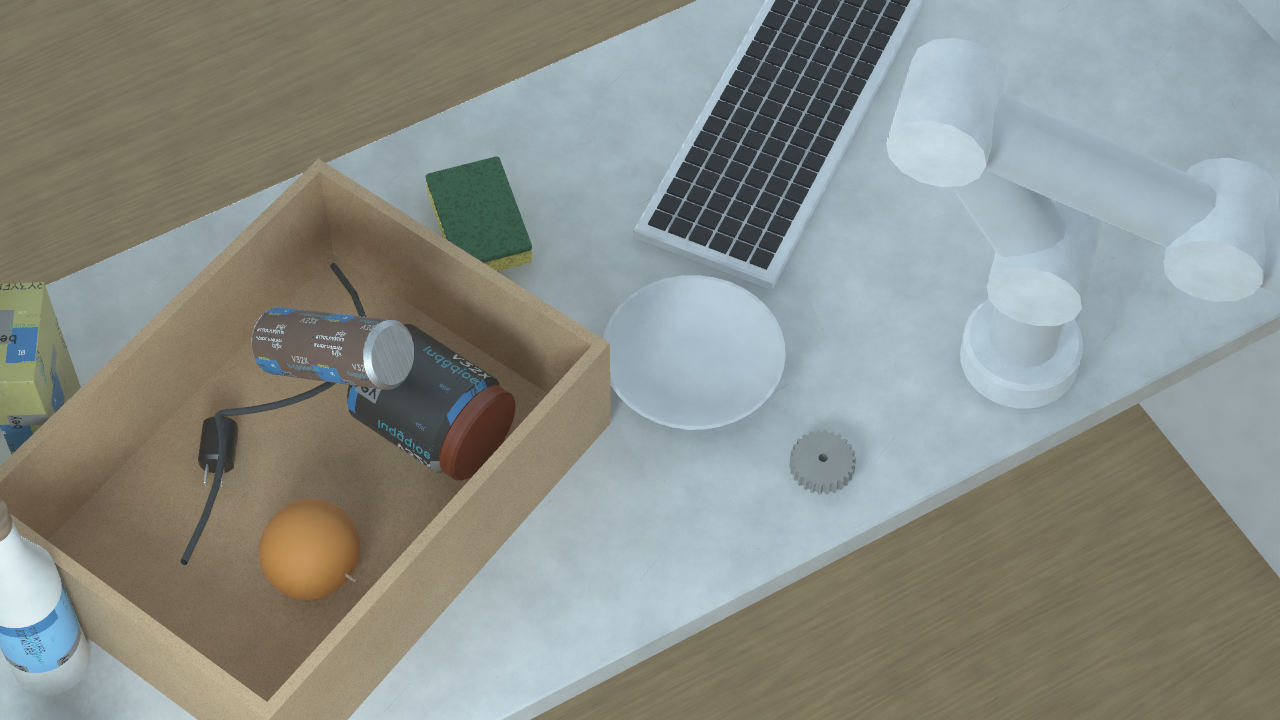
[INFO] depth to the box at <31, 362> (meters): 1.84
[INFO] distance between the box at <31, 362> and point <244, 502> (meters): 0.22
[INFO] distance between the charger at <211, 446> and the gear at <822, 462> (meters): 0.49
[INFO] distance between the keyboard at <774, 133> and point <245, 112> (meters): 1.05
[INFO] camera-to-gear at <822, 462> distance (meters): 1.97
